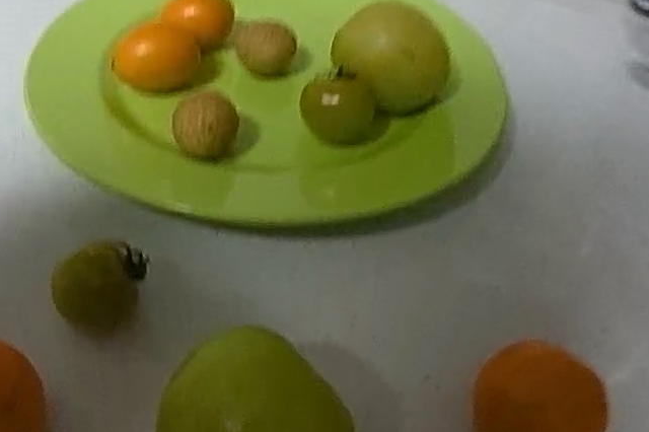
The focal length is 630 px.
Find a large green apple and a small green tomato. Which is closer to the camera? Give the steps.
Large green apple: pixel (255, 426), depth ≈ 13.6 cm
Small green tomato: pixel (96, 284), depth ≈ 18.4 cm
Comparison: 13.6 < 18.4
Closer to the camera: large green apple
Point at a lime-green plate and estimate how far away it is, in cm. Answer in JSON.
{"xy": [420, 189], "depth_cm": 22.1}
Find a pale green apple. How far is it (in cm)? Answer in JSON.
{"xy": [393, 57], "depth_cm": 23.8}
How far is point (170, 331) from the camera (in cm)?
20.1
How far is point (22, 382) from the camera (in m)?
0.16
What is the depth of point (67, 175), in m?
0.24
